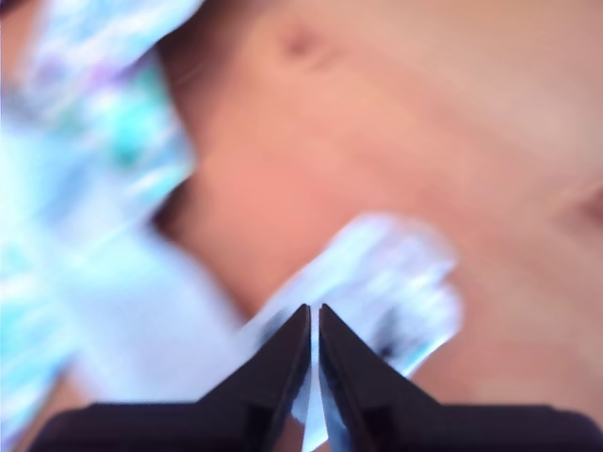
distance camera to the spot at (x=37, y=255):
183 millimeters
estimated 3D distance, the spot at (x=407, y=107) to the spot at (x=511, y=275):
81 millimeters
the spot at (x=561, y=24) distance from viewpoint:
183 millimeters
the spot at (x=196, y=189) observed depth:
191 millimeters
